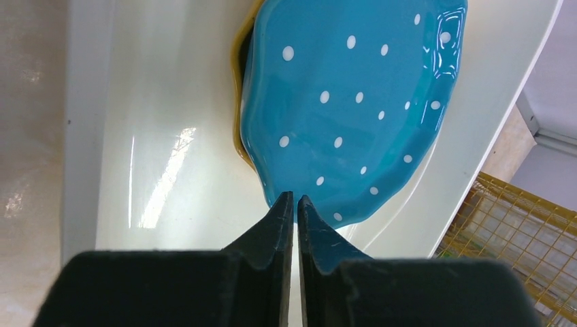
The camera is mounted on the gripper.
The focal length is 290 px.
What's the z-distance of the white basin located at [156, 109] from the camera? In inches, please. Its depth is about 6.2 in.
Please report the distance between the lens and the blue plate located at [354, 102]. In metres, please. I'd estimate 0.196 m.
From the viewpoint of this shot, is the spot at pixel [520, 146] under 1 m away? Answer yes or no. yes
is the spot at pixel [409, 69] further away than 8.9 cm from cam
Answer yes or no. yes
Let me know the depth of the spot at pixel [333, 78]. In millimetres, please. Approximately 179 mm.
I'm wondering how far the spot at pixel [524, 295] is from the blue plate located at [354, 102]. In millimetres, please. Around 175 mm.
